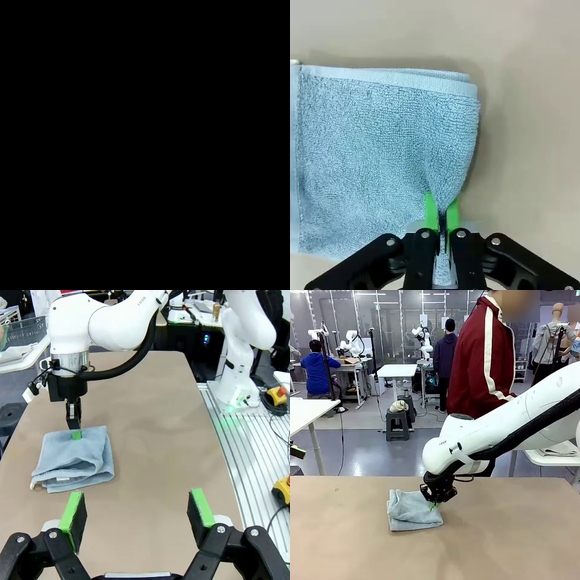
**Question:** Need depth of the dark lattice basket at (29, 328) from the camera. Measure in mm. Answer in a sentence.
**Answer:** The dark lattice basket at (29, 328) is at a depth of 1028mm.

**Question:** Need depth of the pale blue-grey towel at (75, 459) from the camera. Measure in mm. Answer in a sentence.
**Answer:** The pale blue-grey towel at (75, 459) is at a depth of 500mm.

**Question:** Need depth of pixel (206, 457) from the camera. Measure in mm. Answer in a sentence.
**Answer:** Pixel (206, 457) is at a depth of 538mm.

**Question:** Need depth of pixel (12, 429) from the camera. Measure in mm. Answer in a sentence.
**Answer:** Pixel (12, 429) is at a depth of 1300mm.

